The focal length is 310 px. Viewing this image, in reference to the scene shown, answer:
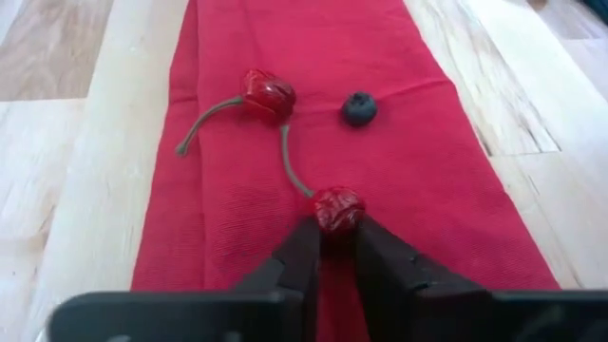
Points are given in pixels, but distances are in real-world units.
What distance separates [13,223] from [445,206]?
15.8cm

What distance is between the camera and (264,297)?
3.5 cm

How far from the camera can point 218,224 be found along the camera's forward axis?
107 millimetres

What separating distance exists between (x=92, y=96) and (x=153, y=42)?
4.3cm

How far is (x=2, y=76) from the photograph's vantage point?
141 mm

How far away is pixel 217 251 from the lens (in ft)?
0.336

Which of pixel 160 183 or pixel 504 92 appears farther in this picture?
pixel 504 92

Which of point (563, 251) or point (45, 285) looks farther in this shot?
point (563, 251)

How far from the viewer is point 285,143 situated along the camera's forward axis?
0.123 meters

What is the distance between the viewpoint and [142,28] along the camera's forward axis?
0.538 feet

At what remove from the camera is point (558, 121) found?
6.07 inches

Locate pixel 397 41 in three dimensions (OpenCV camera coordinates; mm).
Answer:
(49, -69, 162)

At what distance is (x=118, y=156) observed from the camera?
0.125 meters

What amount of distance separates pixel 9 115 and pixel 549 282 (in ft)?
0.731

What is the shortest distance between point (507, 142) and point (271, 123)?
0.365 ft

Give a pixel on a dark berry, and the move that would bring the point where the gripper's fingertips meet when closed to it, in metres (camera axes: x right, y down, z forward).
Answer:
[359,107], offset (0.013, -0.046, 0.022)

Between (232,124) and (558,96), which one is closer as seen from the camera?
(232,124)

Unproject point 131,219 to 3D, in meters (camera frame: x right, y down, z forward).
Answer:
(-0.064, 0.018, 0.113)
